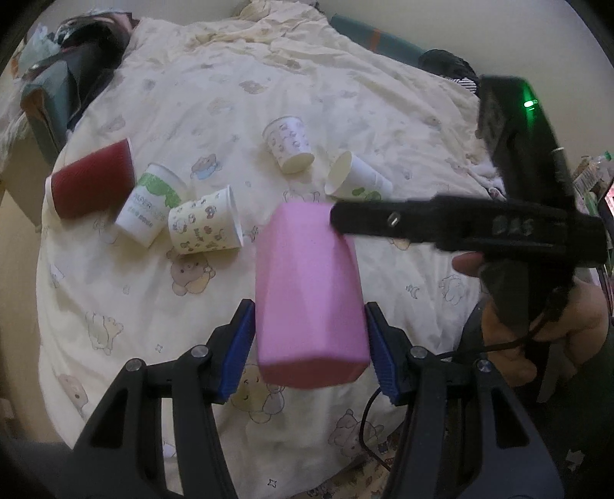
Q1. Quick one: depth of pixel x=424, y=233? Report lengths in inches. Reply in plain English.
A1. From where the picture was taken, pixel x=424, y=233 is about 3 inches away.

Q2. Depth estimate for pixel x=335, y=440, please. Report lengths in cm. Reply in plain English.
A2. From the lens, pixel x=335, y=440 is about 17 centimeters away.

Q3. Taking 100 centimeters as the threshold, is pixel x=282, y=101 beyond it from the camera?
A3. no

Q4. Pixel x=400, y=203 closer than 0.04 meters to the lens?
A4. no

